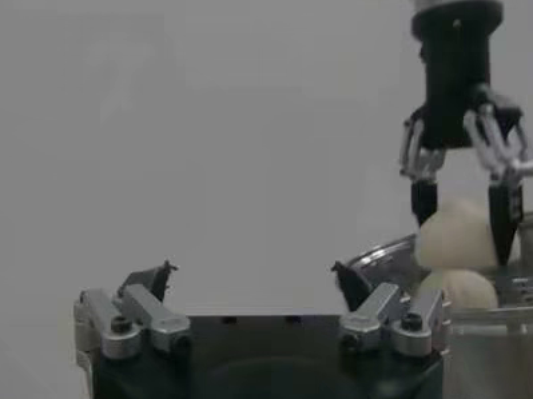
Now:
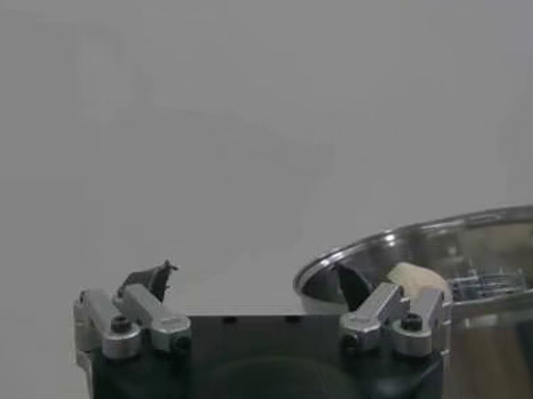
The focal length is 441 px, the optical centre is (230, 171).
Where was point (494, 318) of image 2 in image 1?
out of view
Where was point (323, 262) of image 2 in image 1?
[363, 260]
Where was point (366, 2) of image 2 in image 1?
out of view
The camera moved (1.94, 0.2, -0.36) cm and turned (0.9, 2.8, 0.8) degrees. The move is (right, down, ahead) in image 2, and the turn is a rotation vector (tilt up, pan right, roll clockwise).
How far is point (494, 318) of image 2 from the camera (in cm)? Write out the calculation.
Match in image 1: out of view, so can't triangulate
Estimated depth ≈ 27.9 cm
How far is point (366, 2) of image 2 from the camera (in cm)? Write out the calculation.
Match in image 1: out of view, so can't triangulate
Estimated depth ≈ 70.1 cm
